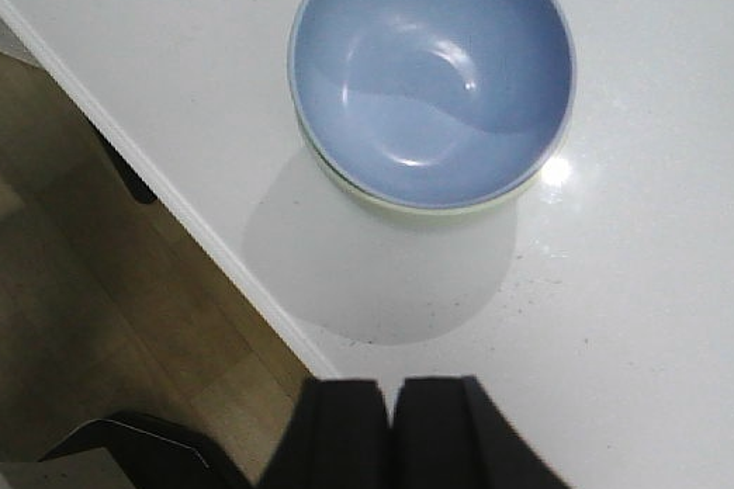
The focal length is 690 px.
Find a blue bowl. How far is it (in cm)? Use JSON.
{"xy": [430, 52], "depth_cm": 37.7}
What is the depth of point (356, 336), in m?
0.349
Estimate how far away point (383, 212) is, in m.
0.344
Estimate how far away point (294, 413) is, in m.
0.100
